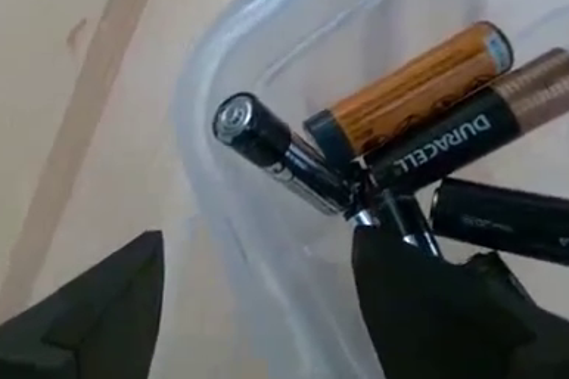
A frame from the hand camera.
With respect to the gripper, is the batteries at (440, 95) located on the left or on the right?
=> The answer is right.
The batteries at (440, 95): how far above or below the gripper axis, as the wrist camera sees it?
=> Roughly 3.3 centimeters up.
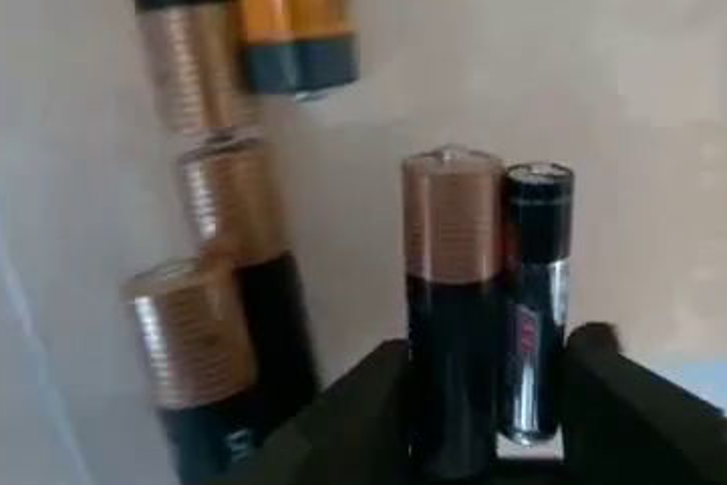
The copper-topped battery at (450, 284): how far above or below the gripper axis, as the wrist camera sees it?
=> Roughly 2.2 centimeters up.
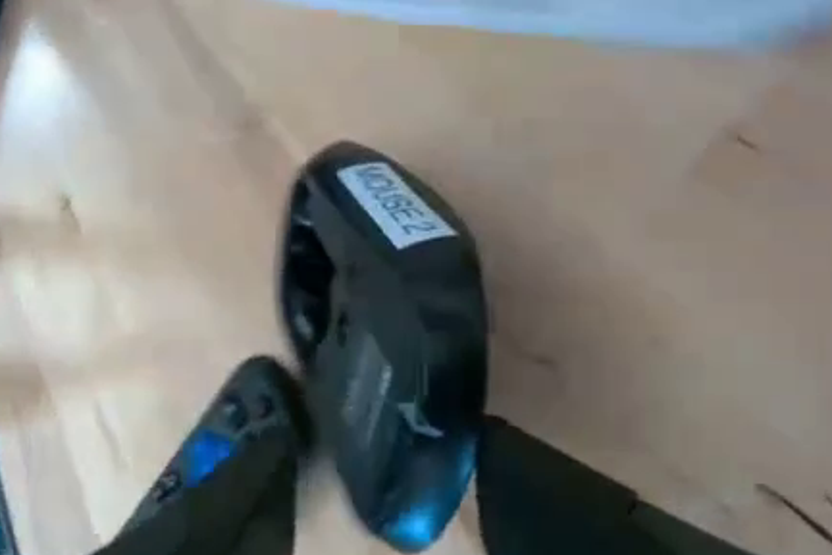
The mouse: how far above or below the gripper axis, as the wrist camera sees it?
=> Roughly 1.0 centimeters up.
